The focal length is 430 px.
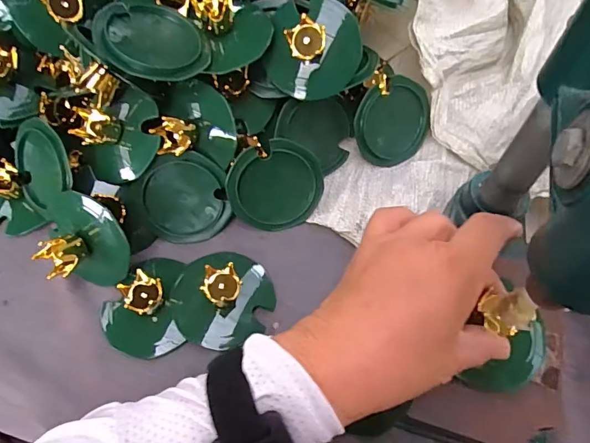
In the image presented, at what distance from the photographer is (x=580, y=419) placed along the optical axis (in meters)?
0.29

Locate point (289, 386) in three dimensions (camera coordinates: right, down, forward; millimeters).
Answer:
(-3, 74, 194)

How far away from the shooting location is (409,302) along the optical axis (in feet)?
0.66

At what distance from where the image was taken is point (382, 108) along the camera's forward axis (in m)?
0.37

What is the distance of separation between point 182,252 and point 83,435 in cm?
16.8

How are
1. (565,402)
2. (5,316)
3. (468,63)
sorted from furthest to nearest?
(468,63) > (5,316) > (565,402)

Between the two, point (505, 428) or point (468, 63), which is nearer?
point (505, 428)

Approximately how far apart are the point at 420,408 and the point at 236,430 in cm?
12.8

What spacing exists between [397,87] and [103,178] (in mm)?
253

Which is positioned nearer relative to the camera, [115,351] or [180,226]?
[115,351]

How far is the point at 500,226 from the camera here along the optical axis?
22.9cm

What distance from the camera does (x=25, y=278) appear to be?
1.136ft

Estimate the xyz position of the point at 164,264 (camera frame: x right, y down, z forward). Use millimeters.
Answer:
(-114, 38, 378)

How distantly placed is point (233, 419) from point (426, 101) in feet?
1.02

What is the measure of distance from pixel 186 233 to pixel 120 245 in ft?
0.18

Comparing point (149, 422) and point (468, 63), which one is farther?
point (468, 63)

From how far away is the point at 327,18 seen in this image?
395mm

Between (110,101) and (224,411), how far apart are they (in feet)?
0.80

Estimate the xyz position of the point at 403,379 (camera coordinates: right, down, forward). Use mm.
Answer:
(51, 75, 205)

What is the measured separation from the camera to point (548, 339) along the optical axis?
0.28 m

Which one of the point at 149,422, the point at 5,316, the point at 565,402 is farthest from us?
the point at 5,316

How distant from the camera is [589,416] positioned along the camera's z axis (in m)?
0.30

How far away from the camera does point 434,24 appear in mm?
397
